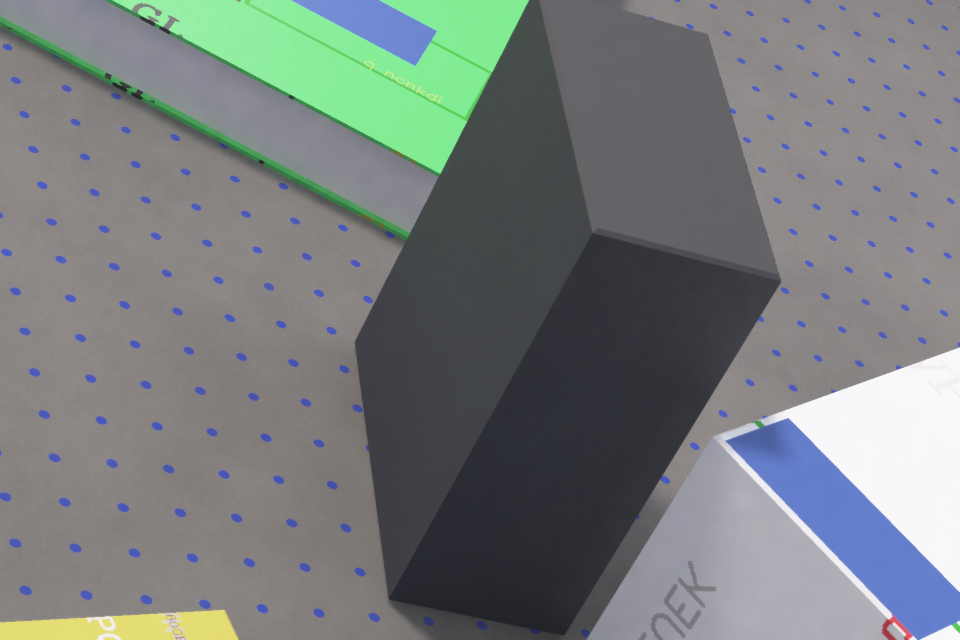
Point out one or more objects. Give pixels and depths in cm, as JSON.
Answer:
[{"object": "box", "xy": [558, 314], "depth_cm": 54.6}]

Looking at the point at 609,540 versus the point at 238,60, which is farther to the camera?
the point at 238,60

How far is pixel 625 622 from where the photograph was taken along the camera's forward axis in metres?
0.581

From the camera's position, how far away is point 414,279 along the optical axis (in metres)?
0.620

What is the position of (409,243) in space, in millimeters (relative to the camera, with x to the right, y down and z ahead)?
(-15, -16, 628)

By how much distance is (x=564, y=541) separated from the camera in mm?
586

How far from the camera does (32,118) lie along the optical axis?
0.662 m

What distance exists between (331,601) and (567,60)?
11.4 centimetres

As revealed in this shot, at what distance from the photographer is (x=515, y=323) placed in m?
0.560

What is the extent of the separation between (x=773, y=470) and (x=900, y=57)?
12.37 inches

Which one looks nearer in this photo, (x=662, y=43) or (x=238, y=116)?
(x=662, y=43)

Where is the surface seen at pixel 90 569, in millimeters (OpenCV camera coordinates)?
(-73, 47, 565)

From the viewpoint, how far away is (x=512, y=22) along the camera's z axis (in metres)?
0.734

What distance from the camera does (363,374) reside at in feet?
2.088

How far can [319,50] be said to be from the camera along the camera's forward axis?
2.264 feet

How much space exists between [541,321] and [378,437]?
0.265 feet

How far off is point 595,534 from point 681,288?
0.208ft

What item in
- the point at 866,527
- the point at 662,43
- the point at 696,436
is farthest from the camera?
the point at 696,436
